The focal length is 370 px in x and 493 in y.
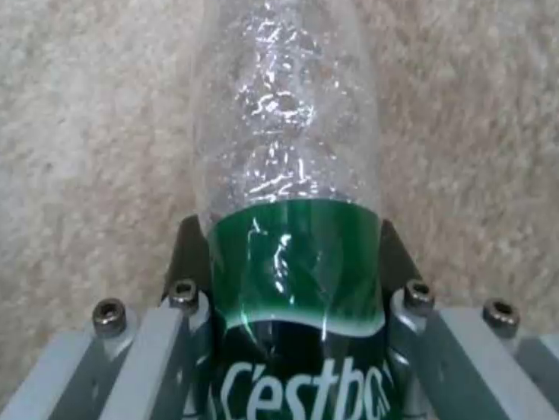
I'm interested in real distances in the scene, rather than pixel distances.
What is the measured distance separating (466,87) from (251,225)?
0.329ft

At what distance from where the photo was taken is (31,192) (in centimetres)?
14.6

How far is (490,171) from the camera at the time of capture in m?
0.139

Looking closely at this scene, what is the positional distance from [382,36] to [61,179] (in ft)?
0.452

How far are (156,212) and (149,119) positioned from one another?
0.031 m

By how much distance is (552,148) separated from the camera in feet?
0.458

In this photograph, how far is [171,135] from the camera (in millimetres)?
148

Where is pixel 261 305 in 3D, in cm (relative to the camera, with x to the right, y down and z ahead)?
(-0.5, 1.7, 8.7)

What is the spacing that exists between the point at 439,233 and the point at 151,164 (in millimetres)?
110

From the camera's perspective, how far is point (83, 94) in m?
0.154

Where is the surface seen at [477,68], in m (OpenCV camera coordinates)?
(0.074, -0.040, 0.147)

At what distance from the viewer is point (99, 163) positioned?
0.147 m

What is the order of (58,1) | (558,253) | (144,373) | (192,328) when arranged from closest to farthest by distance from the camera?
(144,373) < (192,328) < (558,253) < (58,1)

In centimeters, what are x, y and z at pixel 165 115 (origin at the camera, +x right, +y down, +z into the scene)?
(-4.7, -2.9, 15.0)

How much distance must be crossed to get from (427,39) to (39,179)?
0.163 metres

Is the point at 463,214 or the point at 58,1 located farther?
the point at 58,1

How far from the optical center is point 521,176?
138mm

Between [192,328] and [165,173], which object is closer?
[192,328]

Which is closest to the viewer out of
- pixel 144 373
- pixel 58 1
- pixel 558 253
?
pixel 144 373

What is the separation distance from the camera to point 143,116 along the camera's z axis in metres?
0.150

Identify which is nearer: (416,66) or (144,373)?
(144,373)

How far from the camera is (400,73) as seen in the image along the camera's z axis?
5.85 inches

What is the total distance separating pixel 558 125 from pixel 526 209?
2.7cm
